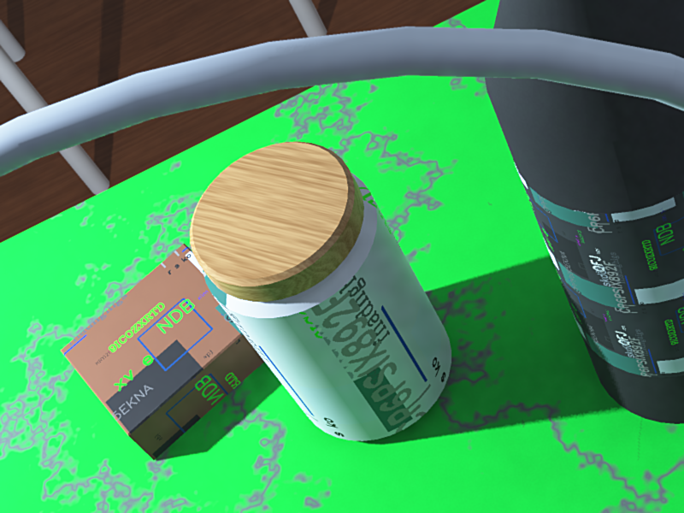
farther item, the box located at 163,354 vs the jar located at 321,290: box
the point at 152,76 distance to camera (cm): 24.4
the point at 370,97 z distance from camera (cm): 70.0
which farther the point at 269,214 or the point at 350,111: point at 350,111
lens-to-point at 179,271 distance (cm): 63.8
